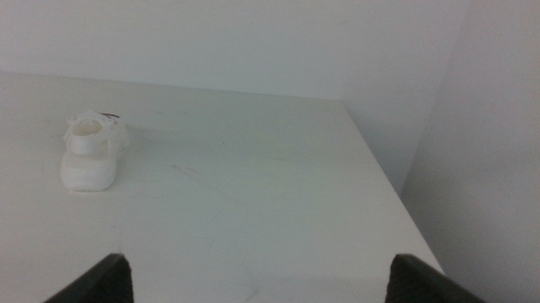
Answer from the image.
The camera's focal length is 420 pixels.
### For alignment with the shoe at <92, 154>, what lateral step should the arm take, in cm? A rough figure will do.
Left: 15 cm.

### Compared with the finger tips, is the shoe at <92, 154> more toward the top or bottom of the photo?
Top.

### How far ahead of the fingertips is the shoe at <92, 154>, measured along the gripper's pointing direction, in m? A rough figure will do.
0.29 m.

